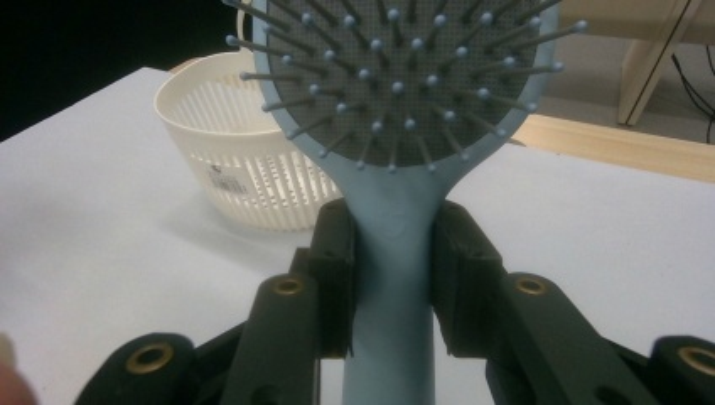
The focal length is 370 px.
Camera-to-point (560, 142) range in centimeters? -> 39.5 centimetres
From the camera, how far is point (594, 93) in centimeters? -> 170.8 centimetres
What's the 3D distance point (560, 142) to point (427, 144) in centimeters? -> 37.9 centimetres
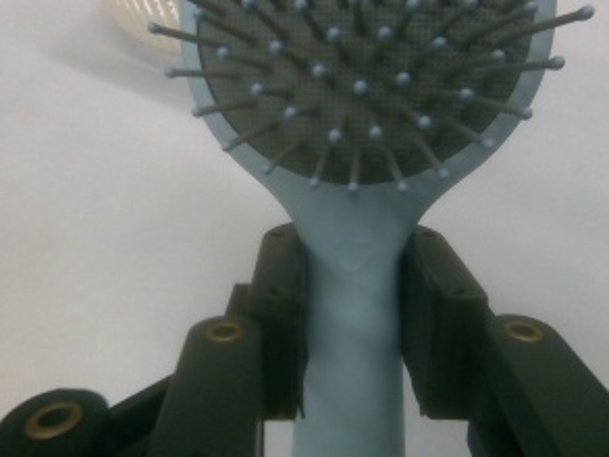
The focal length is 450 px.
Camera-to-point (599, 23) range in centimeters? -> 26.2 centimetres
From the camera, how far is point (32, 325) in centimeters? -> 20.2 centimetres
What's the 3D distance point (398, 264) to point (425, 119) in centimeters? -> 2.8 centimetres
